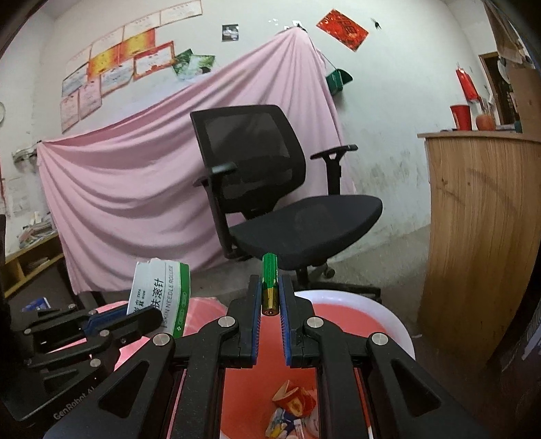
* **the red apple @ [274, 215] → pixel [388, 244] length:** not in frame
